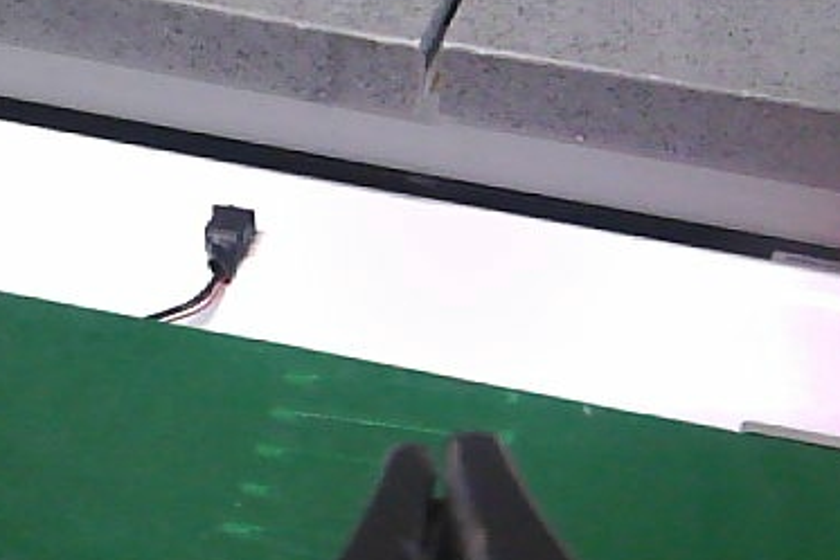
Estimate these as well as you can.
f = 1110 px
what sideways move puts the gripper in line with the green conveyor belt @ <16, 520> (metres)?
Left 0.126 m.
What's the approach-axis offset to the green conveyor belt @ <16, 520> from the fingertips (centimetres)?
~17.8 cm.
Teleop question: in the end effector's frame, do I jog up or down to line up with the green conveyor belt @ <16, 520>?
Down.
